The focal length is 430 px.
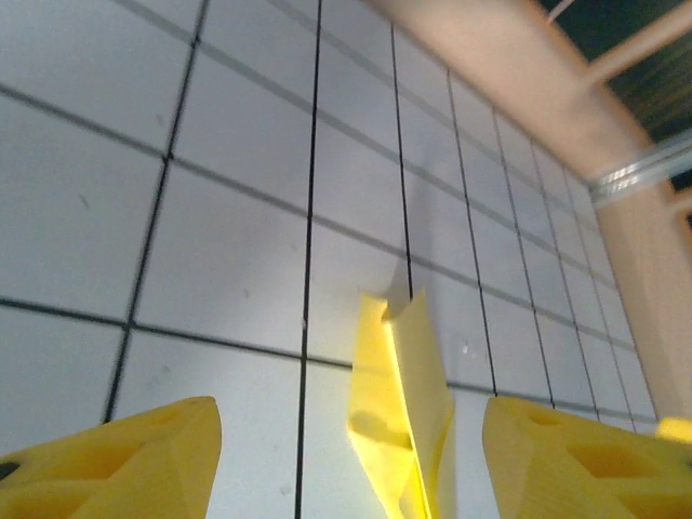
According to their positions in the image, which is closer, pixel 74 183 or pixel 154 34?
pixel 74 183

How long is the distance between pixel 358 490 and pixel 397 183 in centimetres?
24.8

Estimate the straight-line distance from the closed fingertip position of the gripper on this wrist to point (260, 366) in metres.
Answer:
0.152

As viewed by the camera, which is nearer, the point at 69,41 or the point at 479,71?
the point at 69,41

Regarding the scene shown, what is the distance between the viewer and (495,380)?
0.376 meters

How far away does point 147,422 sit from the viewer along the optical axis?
3.07 inches

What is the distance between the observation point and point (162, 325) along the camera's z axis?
0.689ft

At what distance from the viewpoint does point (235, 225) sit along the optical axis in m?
0.258

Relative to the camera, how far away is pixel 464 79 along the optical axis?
572 millimetres

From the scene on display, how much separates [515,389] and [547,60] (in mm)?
439

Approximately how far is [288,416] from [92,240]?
0.135 metres

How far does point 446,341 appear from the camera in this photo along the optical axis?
0.349 meters

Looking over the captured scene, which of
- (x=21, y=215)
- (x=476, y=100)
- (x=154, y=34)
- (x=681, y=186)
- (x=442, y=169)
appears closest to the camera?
(x=21, y=215)

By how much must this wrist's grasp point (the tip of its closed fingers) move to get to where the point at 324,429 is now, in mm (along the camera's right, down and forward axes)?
(-13, 63, 154)

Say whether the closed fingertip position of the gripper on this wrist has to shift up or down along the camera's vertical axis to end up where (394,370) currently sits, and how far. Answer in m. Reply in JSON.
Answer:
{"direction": "down", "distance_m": 0.041}

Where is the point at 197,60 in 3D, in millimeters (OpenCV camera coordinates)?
(-98, -135, 284)

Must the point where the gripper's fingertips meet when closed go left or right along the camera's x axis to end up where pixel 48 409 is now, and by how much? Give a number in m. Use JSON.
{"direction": "left", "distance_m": 0.120}

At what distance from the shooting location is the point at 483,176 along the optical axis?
50.4 cm

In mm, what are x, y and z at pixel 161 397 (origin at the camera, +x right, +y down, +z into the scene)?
(-85, 63, 198)

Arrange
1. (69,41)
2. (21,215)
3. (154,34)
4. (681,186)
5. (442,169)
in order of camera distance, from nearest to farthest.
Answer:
(21,215)
(69,41)
(154,34)
(442,169)
(681,186)

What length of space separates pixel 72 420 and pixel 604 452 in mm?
189

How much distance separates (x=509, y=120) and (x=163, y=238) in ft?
1.845

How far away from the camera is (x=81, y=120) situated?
220 millimetres

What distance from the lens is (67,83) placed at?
0.222m

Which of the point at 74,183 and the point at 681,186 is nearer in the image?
the point at 74,183

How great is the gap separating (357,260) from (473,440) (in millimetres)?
166

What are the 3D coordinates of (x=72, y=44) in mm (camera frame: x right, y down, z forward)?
(-148, -118, 231)
